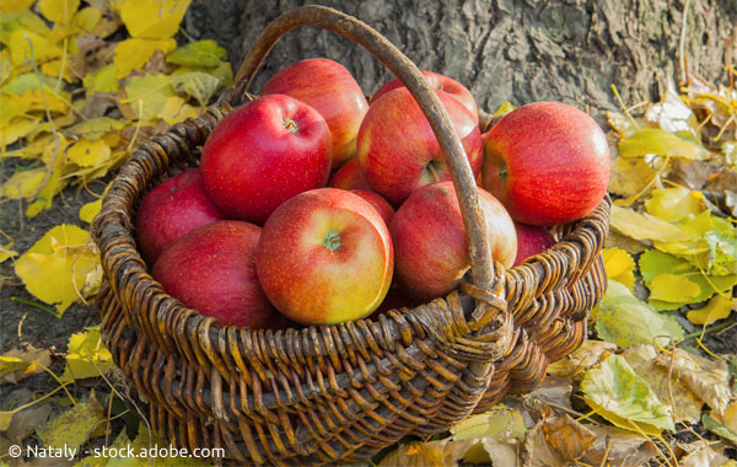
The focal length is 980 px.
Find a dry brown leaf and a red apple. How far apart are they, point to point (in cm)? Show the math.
Dry brown leaf: pixel (663, 385), depth ≈ 63.6 cm
Red apple: pixel (326, 257), depth ≈ 52.2 cm
Gap in the image plane ≈ 23.1 cm
Depth gap = 63.6 − 52.2 = 11.4 cm
Total distance = √(gap in the image plane² + depth gap²) = √(23.1² + 11.4²) = 25.8 cm
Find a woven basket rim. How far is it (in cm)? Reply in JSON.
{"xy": [214, 326], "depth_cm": 51.3}
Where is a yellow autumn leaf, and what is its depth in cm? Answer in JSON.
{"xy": [646, 226], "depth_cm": 73.2}
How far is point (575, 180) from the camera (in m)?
0.572
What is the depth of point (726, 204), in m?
0.775
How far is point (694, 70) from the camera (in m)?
0.876
